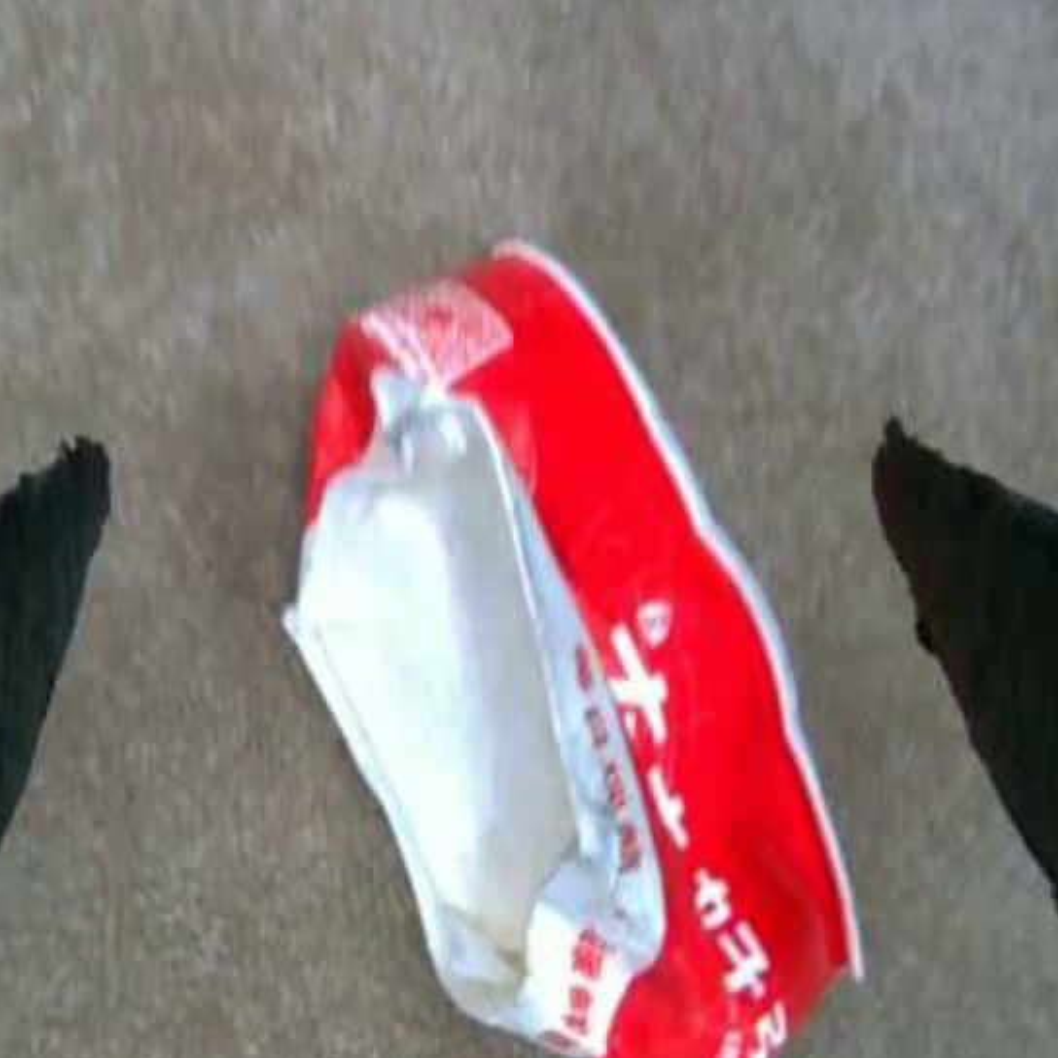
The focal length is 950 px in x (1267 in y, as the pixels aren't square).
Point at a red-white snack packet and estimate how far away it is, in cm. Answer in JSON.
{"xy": [539, 640], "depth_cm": 17.6}
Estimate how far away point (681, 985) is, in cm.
18.7
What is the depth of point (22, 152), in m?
0.230
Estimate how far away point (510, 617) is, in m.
0.177
